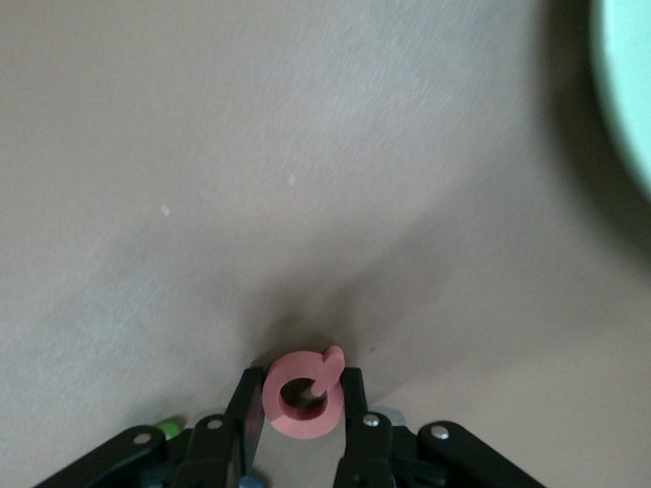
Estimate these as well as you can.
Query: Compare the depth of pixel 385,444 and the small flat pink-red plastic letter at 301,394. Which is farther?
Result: the small flat pink-red plastic letter at 301,394
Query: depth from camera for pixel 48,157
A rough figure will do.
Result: about 15 cm
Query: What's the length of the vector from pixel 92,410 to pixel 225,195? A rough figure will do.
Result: about 10 cm
